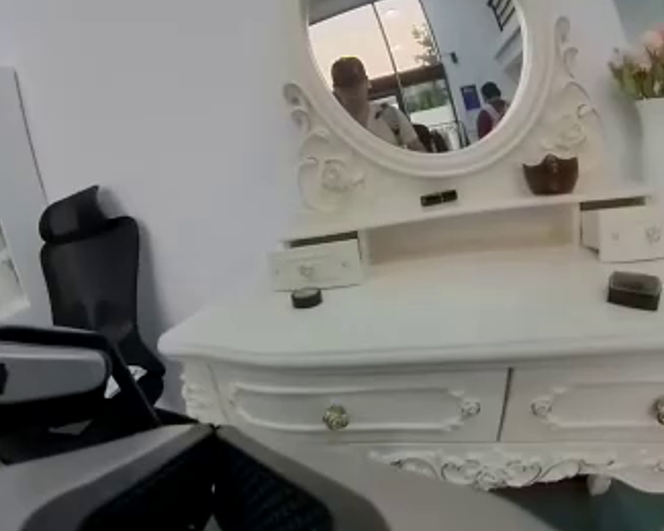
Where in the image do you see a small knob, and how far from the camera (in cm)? [334, 417], 37.7 cm
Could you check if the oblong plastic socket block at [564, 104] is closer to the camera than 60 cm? Not visible
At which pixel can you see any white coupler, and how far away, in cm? Not visible
